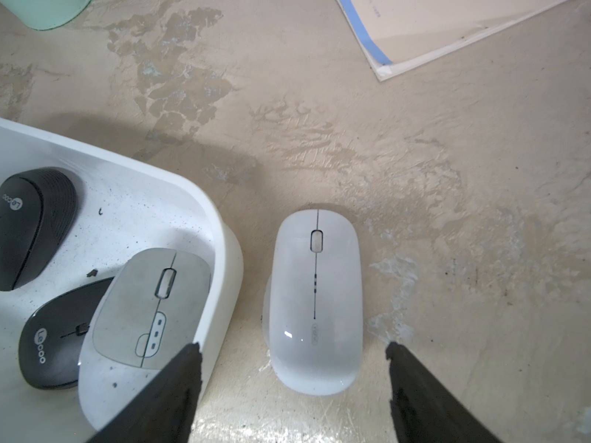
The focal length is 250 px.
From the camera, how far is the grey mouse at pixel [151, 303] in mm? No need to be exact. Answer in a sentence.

The picture puts the grey mouse at pixel [151, 303] at a depth of 153 mm.

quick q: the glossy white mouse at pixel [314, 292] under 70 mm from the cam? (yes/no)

No.

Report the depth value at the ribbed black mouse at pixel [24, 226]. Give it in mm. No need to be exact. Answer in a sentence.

The camera depth at the ribbed black mouse at pixel [24, 226] is 189 mm.

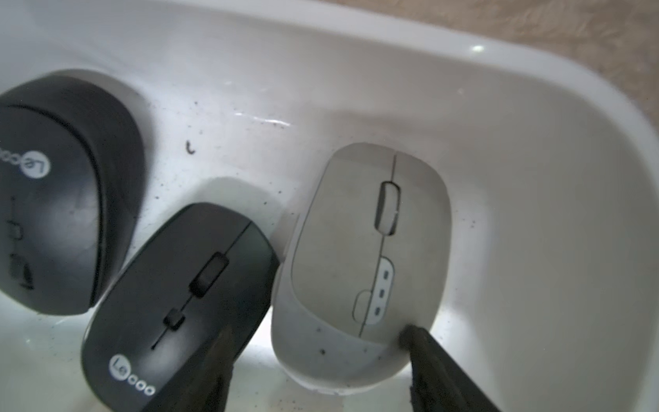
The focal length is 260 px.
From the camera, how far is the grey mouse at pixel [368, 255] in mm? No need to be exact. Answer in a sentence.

The picture puts the grey mouse at pixel [368, 255] at a depth of 94 mm.

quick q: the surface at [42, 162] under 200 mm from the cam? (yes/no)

Yes.

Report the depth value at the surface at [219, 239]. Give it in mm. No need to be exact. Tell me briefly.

The camera depth at the surface at [219, 239] is 111 mm.

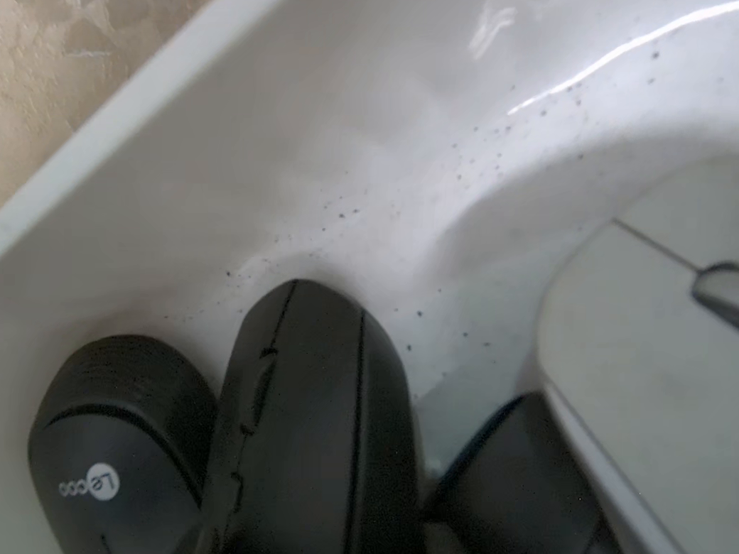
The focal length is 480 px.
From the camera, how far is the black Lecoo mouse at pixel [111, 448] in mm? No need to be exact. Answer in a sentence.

The picture puts the black Lecoo mouse at pixel [111, 448] at a depth of 108 mm.

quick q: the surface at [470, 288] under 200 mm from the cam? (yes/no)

Yes.

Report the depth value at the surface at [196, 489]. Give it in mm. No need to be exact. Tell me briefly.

The camera depth at the surface at [196, 489] is 105 mm.

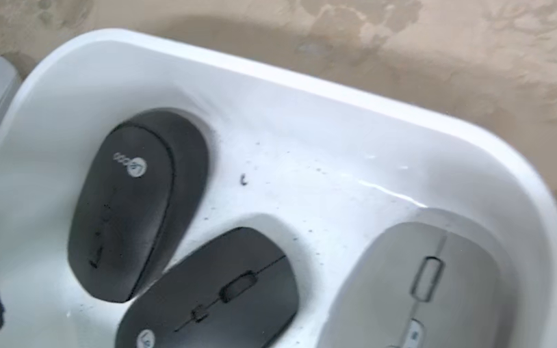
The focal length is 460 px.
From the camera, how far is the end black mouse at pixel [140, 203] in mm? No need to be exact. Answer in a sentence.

The picture puts the end black mouse at pixel [140, 203] at a depth of 241 mm.

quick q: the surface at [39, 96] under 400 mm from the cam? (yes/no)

Yes.

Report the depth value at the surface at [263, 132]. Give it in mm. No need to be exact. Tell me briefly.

The camera depth at the surface at [263, 132] is 251 mm.

